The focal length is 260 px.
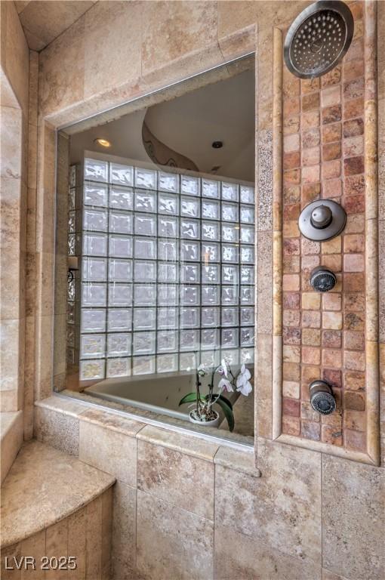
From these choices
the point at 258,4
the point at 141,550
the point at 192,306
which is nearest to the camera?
the point at 258,4

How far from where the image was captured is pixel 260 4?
0.87 meters

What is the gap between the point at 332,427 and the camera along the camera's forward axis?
0.76 metres

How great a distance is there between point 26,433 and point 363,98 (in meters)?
1.94

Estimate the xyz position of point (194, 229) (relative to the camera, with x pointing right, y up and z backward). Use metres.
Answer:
(0.01, 0.39, -1.71)

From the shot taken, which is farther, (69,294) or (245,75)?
(69,294)

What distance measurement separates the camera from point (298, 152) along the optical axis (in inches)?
32.2

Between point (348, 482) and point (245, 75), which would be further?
point (245, 75)

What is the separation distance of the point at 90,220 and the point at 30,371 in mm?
935

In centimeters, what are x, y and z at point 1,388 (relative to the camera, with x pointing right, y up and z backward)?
(-93, -48, -129)

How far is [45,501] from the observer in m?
0.99

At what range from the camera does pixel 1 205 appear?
1284 mm

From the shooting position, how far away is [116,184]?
176cm

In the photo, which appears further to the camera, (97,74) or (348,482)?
(97,74)

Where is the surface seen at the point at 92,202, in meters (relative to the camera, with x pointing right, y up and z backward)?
(-0.64, 0.56, -1.70)

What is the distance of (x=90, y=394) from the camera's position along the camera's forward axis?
1440 mm

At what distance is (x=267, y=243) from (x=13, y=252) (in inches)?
47.0

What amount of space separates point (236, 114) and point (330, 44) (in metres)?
0.65

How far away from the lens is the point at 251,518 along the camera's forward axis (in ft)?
2.83

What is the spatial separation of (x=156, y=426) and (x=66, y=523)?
0.44m

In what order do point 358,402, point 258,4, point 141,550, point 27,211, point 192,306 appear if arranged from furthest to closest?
point 192,306 > point 27,211 > point 141,550 > point 258,4 > point 358,402

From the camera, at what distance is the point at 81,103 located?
126cm

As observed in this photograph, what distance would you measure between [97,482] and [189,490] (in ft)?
1.34
